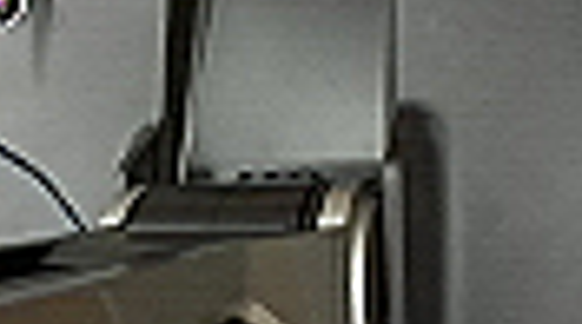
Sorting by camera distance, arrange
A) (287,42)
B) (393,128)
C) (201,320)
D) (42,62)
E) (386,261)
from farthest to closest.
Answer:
(42,62) → (287,42) → (393,128) → (386,261) → (201,320)

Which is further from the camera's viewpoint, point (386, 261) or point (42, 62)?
point (42, 62)

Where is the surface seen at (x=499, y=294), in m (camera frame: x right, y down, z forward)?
(0.133, 0.085, 0.378)

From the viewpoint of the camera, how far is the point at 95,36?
52.5 cm

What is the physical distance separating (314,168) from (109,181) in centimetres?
17.3

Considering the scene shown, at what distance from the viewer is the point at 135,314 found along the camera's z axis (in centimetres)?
18.6

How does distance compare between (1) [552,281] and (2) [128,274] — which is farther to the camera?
(1) [552,281]

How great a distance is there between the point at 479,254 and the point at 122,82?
31.8cm

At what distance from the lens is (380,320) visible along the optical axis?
1.158 ft

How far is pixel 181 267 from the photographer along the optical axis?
0.213 m

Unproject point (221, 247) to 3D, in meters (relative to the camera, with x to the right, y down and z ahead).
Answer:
(-0.029, 0.036, 0.247)

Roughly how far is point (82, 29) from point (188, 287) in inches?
15.06

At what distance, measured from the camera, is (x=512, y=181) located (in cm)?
38.8

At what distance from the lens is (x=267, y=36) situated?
19.73 inches

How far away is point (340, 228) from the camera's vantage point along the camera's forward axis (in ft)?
1.085

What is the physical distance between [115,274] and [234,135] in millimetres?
315

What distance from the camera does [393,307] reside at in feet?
1.185

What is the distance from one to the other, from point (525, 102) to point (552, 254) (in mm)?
101

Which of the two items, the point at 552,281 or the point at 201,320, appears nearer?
the point at 201,320

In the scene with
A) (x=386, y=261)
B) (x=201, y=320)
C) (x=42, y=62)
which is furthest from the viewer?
(x=42, y=62)

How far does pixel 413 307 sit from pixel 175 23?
0.301 m

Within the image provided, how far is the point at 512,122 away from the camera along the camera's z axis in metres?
0.394

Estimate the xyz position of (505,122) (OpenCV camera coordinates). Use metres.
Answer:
(0.143, -0.026, 0.395)
